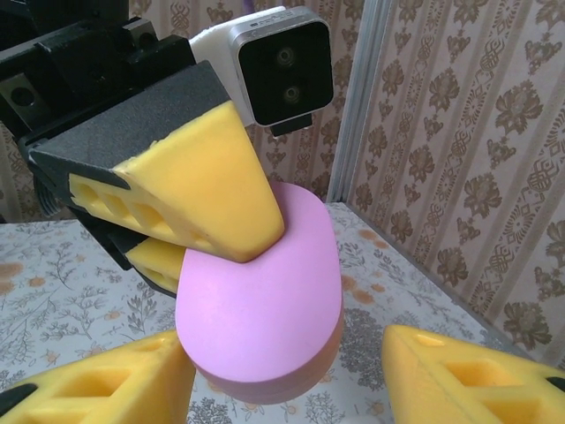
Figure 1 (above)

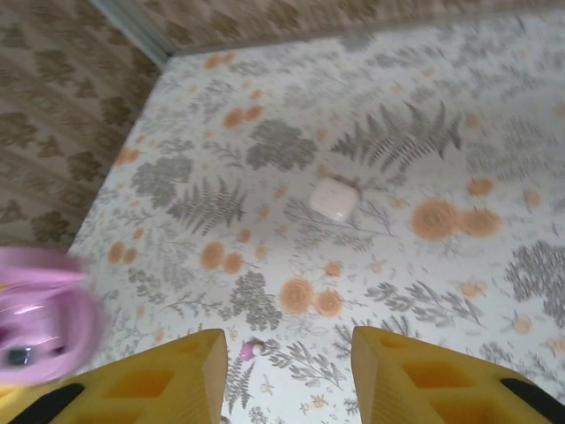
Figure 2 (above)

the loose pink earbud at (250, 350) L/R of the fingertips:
left
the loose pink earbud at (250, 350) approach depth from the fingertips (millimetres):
220
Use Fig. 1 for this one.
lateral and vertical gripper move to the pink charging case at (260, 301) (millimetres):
left 7; up 21
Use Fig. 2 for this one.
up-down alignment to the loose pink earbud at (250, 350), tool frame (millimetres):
down 238
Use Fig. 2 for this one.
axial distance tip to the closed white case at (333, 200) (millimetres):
300
